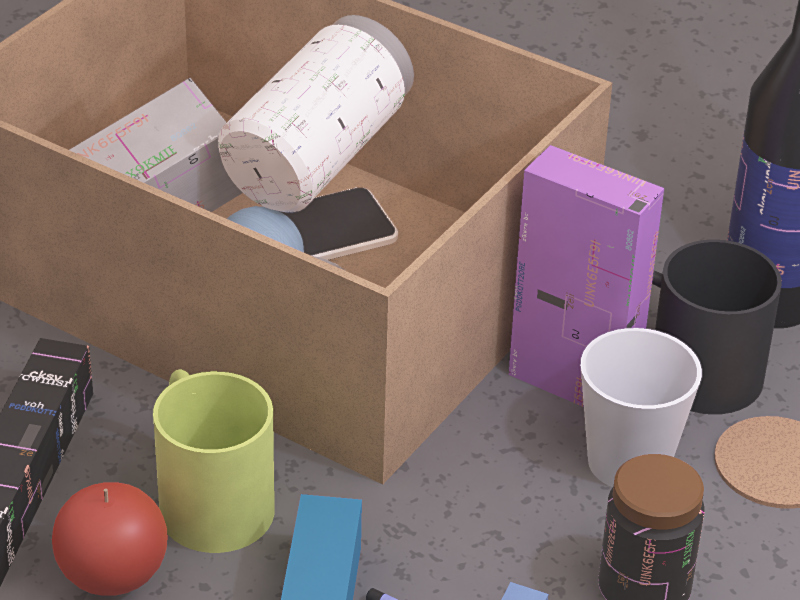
**Question:** Check: the spot at 186,430 nearer than 300 cm to camera? Answer in JSON.
**Answer:** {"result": true}

**Question:** What's the depth to the cup at 636,381 in cm? A rough figure will do. Answer in JSON.
**Answer:** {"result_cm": 152}

**Question:** At what distance from the camera does the spot at 225,531 appear in cm? A rough figure will do. Answer in JSON.
**Answer:** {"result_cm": 144}

**Question:** Quick one: depth of the jar at 316,113 in cm? A rough figure will do. Answer in JSON.
**Answer:** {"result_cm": 154}

